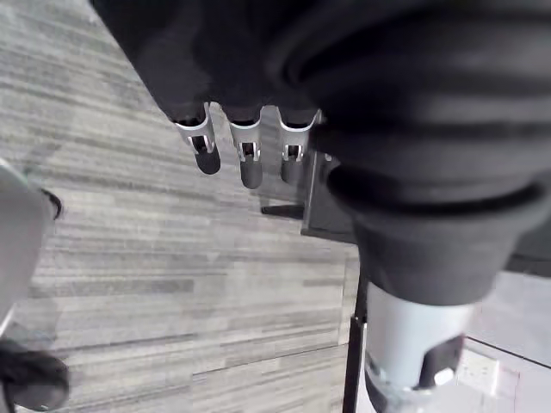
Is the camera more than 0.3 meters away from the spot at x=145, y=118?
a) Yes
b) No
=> a
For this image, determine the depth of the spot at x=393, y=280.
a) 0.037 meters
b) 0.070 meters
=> b
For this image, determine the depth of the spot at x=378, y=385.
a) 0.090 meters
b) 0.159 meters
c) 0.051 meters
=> a
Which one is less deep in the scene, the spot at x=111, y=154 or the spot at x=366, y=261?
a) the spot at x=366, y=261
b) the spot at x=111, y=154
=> a
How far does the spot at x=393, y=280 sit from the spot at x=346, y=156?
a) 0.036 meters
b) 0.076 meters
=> a
